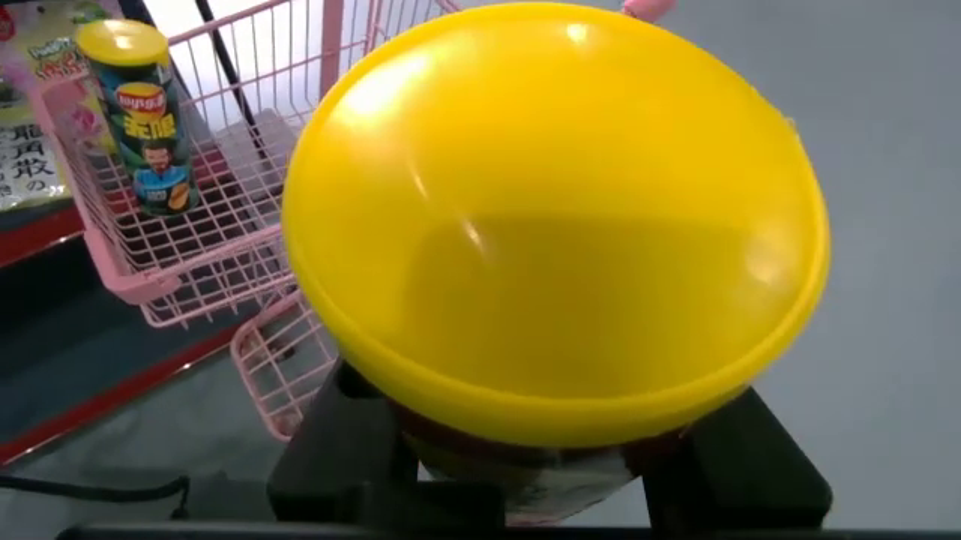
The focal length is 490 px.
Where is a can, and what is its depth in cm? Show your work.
Position in the image: (122, 45)
Opposite edges: (110, 127), (177, 102)
Size in the image = √((177 - 110)² + (127 - 102)²) = 72 px
True size ≈ 6.9 cm
Depth = focal length × true size / size in the image = 490 × 6.9 / 72 = 47.0 cm
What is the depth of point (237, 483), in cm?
98.0
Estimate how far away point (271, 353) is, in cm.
103.1
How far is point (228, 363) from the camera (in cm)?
105.3
